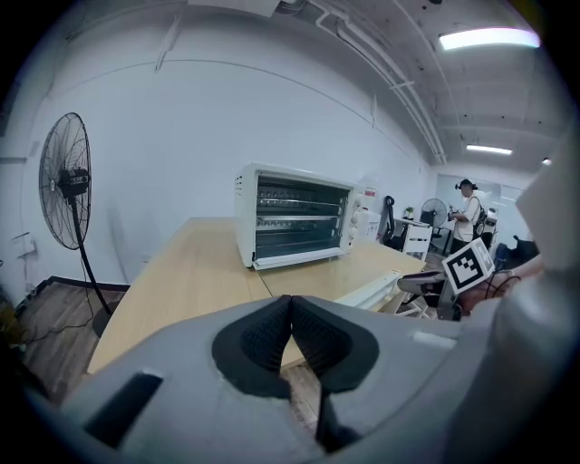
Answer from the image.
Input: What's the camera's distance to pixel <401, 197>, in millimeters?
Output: 2304
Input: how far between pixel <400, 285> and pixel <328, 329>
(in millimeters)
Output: 294
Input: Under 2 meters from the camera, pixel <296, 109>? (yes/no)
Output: yes
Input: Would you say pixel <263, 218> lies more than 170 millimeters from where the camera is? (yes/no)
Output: yes
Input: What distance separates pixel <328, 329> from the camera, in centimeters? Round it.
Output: 7
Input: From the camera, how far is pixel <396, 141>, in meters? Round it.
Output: 1.88
